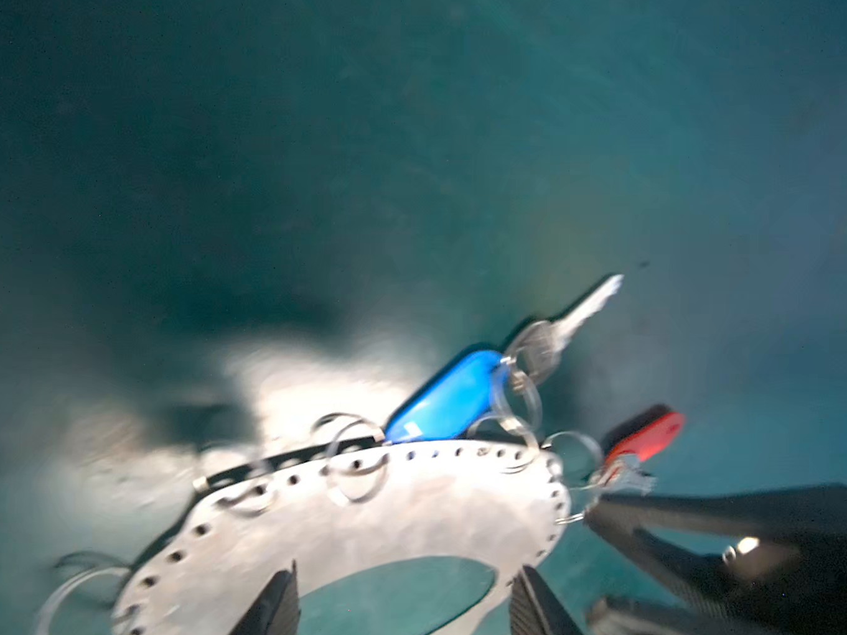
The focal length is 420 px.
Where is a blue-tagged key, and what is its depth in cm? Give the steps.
Location: (437, 416)
Opposite edges: (408, 440), (498, 365)
Span in pixels = √((498 − 408)² + (440 − 365)²) = 117 px
True span ≈ 3.8 cm
Distance from the camera = focal length × true span / span in pixels = 420 × 3.8 / 117 = 13.6 cm
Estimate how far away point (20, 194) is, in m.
0.077
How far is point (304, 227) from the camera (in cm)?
10.0
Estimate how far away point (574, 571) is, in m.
0.219
